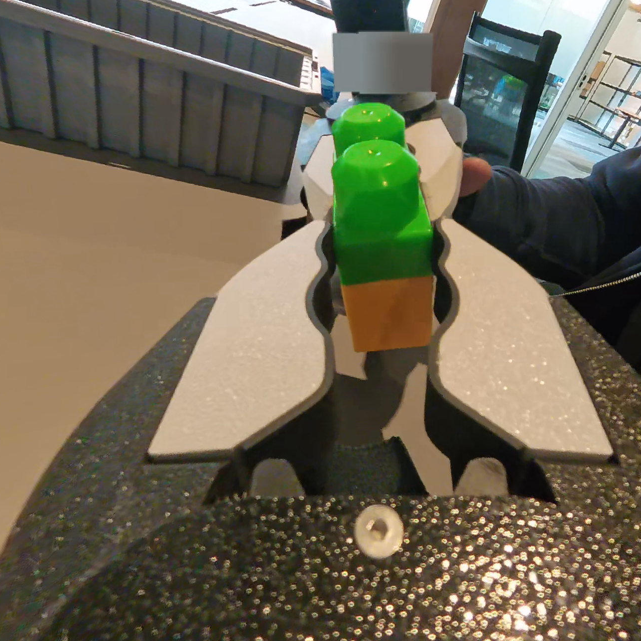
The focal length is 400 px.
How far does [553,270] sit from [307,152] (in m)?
0.292

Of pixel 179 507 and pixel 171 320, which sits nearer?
pixel 179 507

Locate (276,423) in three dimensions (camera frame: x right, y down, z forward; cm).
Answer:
(-0.6, 1.6, 7.1)

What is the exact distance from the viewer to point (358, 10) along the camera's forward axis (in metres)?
0.210

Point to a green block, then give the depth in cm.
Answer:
(379,222), 11.3 cm

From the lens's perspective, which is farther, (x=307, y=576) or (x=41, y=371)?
(x=41, y=371)

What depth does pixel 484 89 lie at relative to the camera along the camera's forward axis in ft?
3.460

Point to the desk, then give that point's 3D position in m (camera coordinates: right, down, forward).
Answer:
(86, 274), at (-0.133, -0.030, 0.257)

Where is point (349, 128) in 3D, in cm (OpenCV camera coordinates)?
(1.0, -6.7, 13.2)

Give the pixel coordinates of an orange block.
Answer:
(389,315)

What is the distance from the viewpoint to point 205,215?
333mm

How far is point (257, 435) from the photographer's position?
0.070 m

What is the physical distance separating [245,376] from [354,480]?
138 mm

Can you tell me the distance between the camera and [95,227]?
0.291m

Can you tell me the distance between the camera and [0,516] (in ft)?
0.547

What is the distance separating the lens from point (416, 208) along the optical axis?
116mm

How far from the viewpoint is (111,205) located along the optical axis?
0.313 metres

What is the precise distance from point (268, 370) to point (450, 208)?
0.418 feet

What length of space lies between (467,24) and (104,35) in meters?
1.589
